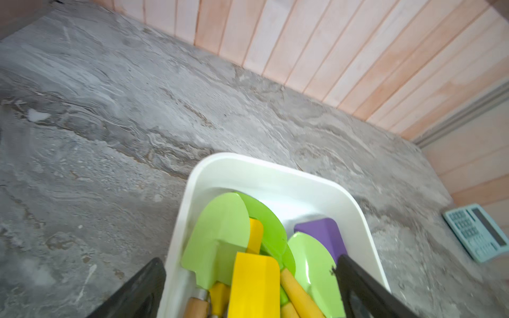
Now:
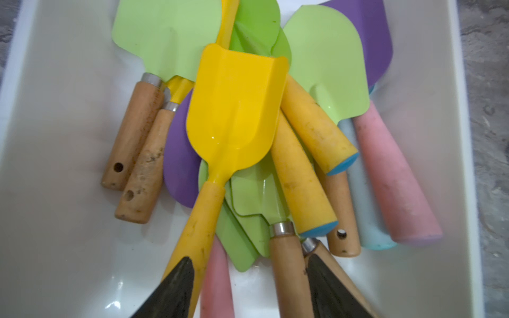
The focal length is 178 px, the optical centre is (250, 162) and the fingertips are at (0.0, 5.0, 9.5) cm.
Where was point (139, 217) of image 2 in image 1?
out of view
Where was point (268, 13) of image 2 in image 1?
[279, 233]
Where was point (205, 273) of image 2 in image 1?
out of view
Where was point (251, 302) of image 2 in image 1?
out of view
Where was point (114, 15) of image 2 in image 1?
[185, 245]
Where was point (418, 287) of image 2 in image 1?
out of view
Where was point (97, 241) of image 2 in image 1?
out of view
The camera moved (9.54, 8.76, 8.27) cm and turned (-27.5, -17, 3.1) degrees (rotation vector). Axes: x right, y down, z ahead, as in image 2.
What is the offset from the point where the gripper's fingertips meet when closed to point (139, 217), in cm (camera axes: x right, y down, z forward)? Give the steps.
In image 1: out of view, so can't triangulate
Estimated depth ≈ 11.6 cm
Right of the camera ≈ -7.2 cm
Down from the camera ≈ 3.3 cm
From the fingertips = (right, down, depth) − fingertips = (-7.2, 3.3, 11.6) − (0.0, 5.0, 9.5) = (-7.2, -1.7, 2.1) cm
Between the fingers? no
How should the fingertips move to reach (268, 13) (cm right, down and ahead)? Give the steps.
In image 1: (279, 233)
Lens distortion: small, but non-square pixels can throw off triangulation
Estimated depth ≈ 14.8 cm
Right of the camera ≈ 1.5 cm
Down from the camera ≈ -11.7 cm
From the fingertips = (right, down, depth) − fingertips = (1.5, -11.7, 14.8) − (0.0, 5.0, 9.5) = (1.5, -16.7, 5.3) cm
Between the fingers? no
